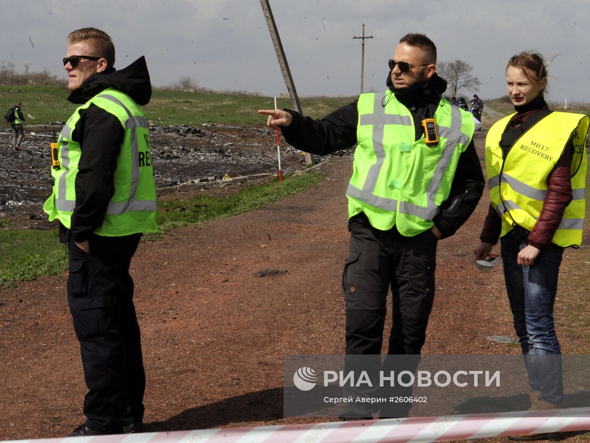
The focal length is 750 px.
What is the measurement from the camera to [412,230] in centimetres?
380

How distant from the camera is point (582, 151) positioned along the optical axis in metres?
4.04

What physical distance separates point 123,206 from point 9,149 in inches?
896

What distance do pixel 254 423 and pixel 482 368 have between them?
1.74 meters

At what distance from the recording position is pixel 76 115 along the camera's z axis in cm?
389

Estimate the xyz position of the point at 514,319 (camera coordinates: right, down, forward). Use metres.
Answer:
(1.22, 0.54, 4.20)

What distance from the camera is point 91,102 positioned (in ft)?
12.7

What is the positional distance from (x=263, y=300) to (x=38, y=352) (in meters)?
2.17

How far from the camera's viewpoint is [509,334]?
19.4 feet

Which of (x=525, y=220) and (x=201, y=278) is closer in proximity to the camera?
(x=525, y=220)

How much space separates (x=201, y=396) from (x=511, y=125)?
249 centimetres

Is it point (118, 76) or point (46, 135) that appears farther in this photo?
point (46, 135)

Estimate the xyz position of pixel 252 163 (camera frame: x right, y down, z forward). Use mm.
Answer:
(-1471, -1993, 25775)

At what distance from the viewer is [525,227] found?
13.1 feet

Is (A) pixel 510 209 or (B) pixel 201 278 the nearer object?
(A) pixel 510 209

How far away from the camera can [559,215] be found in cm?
388

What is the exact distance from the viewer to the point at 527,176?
158 inches

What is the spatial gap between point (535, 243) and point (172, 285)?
5069mm

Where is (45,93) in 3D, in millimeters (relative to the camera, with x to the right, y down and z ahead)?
(-17118, -8797, 51286)

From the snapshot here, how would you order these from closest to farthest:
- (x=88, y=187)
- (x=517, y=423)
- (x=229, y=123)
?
(x=517, y=423) < (x=88, y=187) < (x=229, y=123)

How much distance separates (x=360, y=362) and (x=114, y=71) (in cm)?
206

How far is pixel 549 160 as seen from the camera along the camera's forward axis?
3914 millimetres

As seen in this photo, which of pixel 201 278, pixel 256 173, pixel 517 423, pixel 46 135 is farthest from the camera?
pixel 46 135
